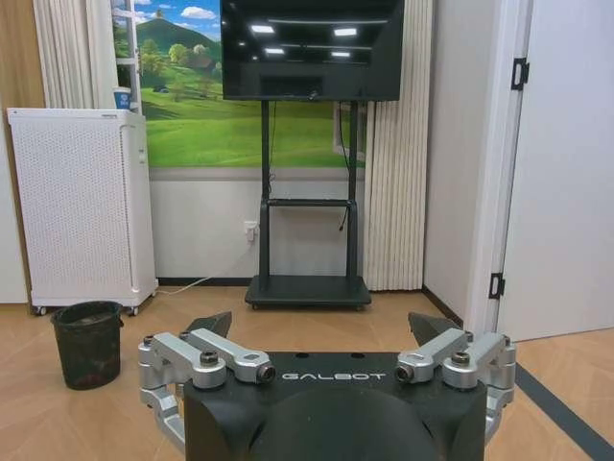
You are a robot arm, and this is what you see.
What would a ruler say the bin is, lengthwise?
0.32 m
